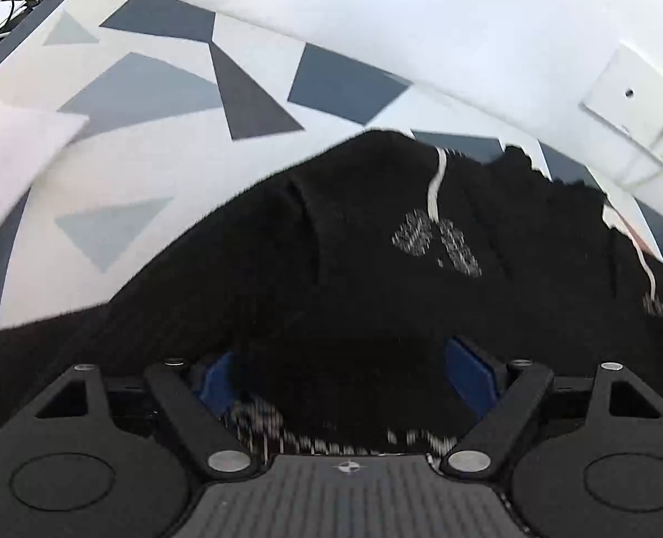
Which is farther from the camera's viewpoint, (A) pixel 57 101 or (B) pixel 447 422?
(A) pixel 57 101

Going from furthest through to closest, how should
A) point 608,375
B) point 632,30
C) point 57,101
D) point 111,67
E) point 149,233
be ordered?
1. point 632,30
2. point 111,67
3. point 57,101
4. point 149,233
5. point 608,375

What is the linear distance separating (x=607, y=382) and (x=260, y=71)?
30.7 centimetres

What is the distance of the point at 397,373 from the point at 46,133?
9.34 inches

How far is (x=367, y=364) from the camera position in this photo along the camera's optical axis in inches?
6.69

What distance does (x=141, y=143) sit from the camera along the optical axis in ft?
0.71

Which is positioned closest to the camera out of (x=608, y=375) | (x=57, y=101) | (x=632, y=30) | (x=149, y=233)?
(x=608, y=375)

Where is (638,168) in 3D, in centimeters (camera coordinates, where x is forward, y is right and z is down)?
(41.3, 39.8, -12.4)

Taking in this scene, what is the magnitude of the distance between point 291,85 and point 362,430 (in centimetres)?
25.4

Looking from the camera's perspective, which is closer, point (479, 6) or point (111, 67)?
point (111, 67)

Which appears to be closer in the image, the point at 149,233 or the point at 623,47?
the point at 149,233

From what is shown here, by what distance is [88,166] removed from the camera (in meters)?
0.19

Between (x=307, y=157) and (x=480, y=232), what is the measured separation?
123 millimetres

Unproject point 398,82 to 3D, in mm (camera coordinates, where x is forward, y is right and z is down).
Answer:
(358, 62, -176)

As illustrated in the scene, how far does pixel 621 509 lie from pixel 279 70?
1.108 feet

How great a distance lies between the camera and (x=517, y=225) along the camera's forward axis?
0.27 metres

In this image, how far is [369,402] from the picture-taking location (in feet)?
0.53

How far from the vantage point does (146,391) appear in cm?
8.6

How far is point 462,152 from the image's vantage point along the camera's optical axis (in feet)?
1.06

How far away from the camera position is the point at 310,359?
16.3cm

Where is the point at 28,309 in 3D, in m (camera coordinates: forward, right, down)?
(0.142, -0.131, 0.020)

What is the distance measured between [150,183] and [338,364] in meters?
0.14

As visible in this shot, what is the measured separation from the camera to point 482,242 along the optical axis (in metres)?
0.25
